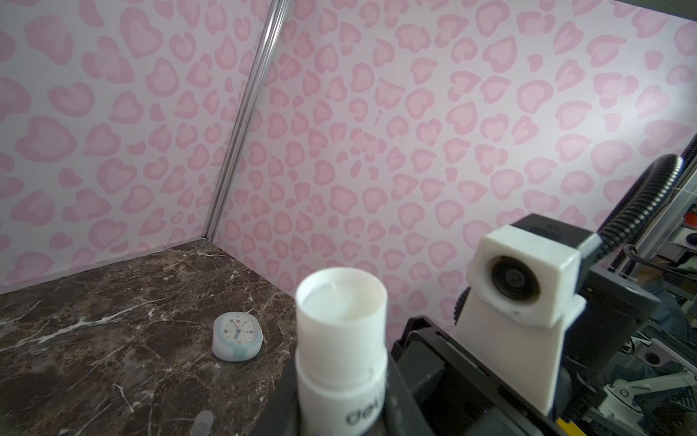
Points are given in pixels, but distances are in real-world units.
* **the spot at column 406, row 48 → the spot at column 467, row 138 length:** 0.27 meters
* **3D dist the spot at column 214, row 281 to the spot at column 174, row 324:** 0.16 meters
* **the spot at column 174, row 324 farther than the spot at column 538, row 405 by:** 0.37 meters
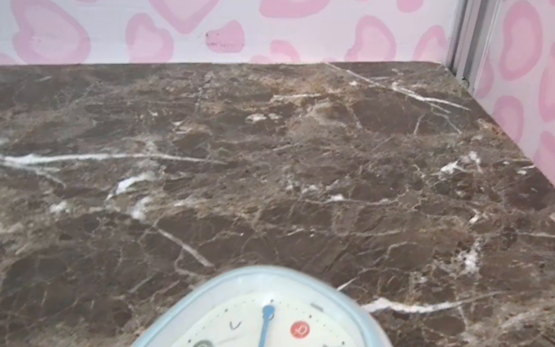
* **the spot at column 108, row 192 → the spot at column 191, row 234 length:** 0.06 meters
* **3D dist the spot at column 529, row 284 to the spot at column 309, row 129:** 0.20 meters
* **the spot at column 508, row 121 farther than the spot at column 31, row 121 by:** 0.07 meters
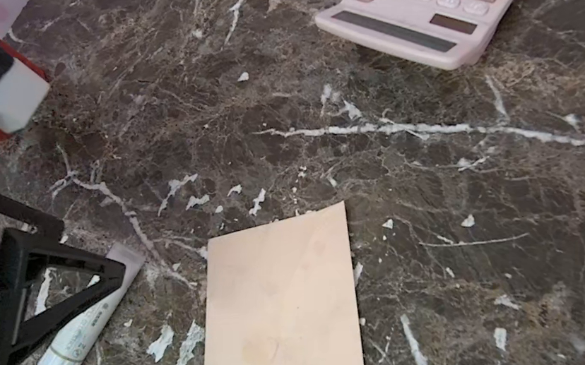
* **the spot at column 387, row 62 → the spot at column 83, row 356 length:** 0.31 meters
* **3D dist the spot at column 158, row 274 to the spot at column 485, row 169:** 0.25 meters
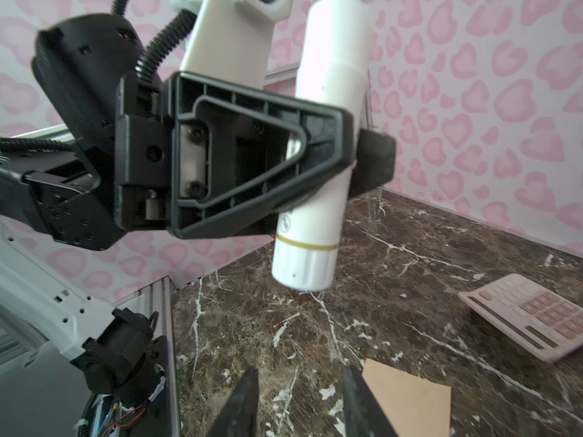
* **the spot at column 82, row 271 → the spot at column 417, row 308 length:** 0.75 meters
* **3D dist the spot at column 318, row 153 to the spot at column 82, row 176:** 0.22 meters
